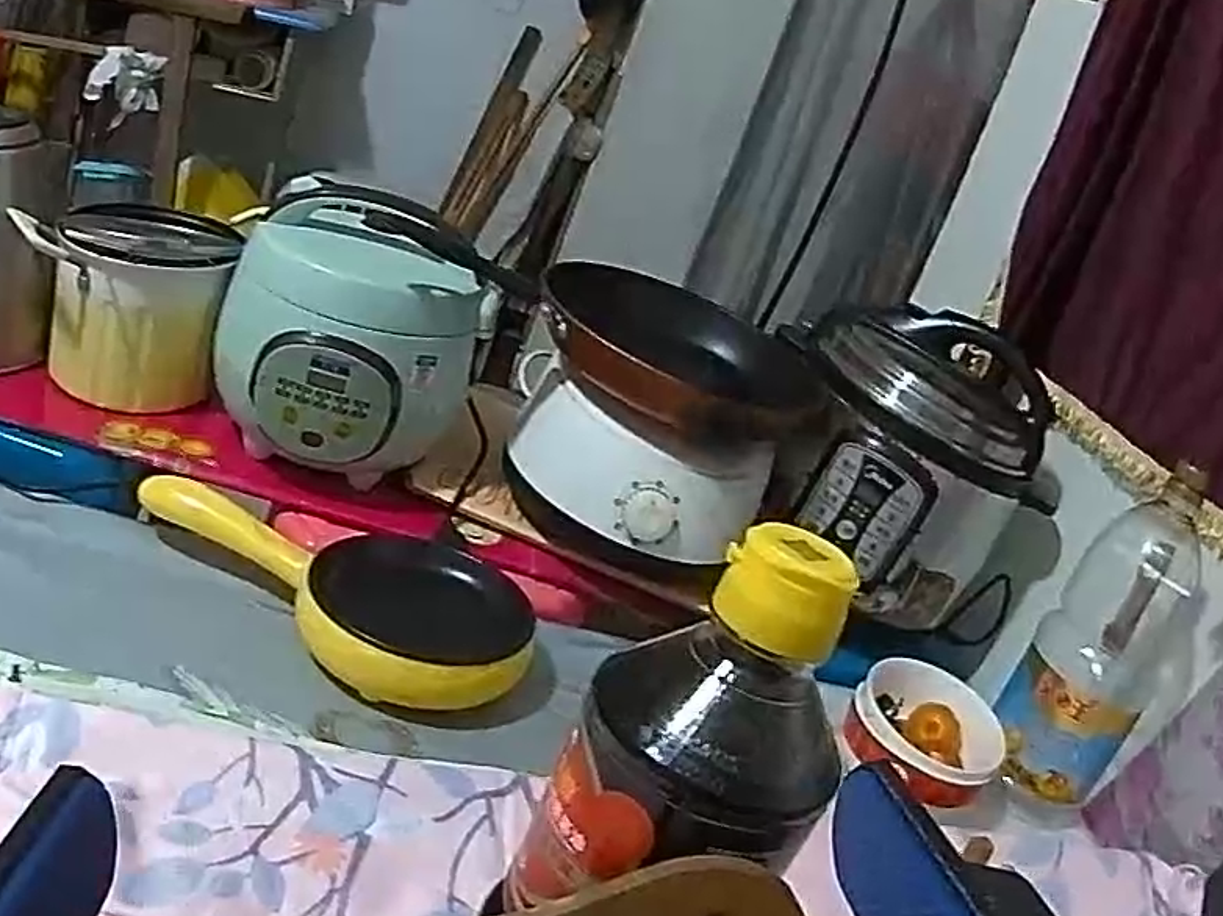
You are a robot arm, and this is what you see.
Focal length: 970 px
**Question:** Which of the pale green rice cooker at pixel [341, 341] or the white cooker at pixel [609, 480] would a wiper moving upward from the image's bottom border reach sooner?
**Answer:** the white cooker

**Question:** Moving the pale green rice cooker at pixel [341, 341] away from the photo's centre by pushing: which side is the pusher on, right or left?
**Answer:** right

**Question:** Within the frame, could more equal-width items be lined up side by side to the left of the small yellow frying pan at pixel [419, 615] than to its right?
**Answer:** no

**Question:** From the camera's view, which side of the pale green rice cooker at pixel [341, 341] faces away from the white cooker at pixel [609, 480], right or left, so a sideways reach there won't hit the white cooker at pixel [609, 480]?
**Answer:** left

